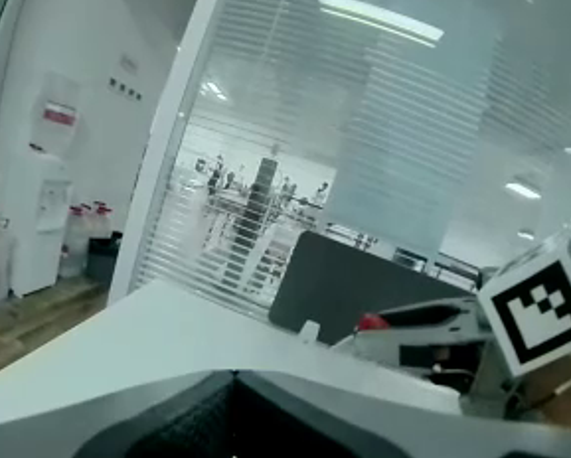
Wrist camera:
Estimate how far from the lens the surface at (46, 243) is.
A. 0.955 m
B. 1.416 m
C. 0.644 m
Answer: B
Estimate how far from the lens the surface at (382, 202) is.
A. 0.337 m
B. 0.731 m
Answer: B
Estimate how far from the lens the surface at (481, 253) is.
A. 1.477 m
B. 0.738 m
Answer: B
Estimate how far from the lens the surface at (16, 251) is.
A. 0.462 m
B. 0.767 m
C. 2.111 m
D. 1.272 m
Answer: D
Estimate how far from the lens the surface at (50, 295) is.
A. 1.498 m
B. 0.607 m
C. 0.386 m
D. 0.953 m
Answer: A
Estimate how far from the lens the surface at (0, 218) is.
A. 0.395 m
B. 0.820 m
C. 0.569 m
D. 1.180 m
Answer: D
